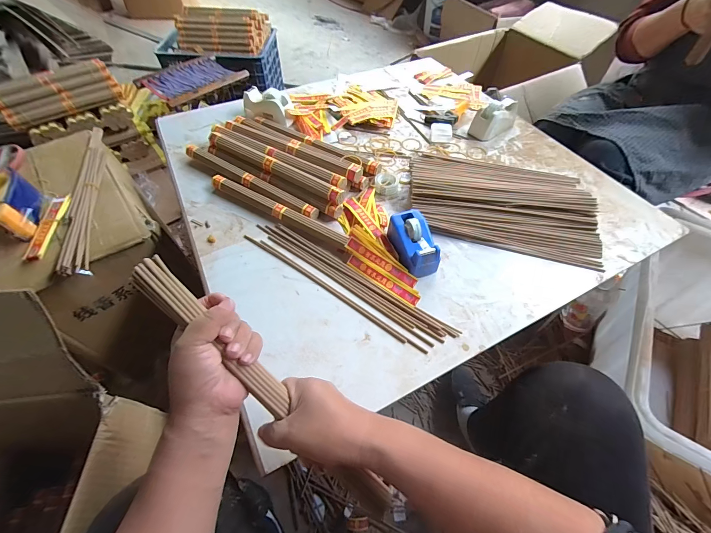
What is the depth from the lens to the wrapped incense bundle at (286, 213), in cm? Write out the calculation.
Edge pixels: (212, 181), (345, 245)
Actual size across the view ≈ 26.0 cm
Apparent size = √((345 - 212)² + (245 - 181)²) = 148 px
Focal length ≈ 320 px
Depth = focal length · actual size / apparent size = 320 · 26.0 / 148 = 56.2 cm
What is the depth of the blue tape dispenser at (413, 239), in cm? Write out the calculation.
Edge pixels: (398, 212), (428, 275)
Actual size across the view ≈ 11.1 cm
Apparent size = √((428 - 398)² + (275 - 212)²) = 70 px
Depth = focal length · actual size / apparent size = 320 · 11.1 / 70 = 50.7 cm
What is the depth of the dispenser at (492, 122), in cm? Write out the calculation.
Edge pixels: (471, 137), (516, 102)
Actual size across the view ≈ 13.0 cm
Apparent size = √((516 - 471)² + (137 - 102)²) = 57 px
Depth = focal length · actual size / apparent size = 320 · 13.0 / 57 = 73.0 cm
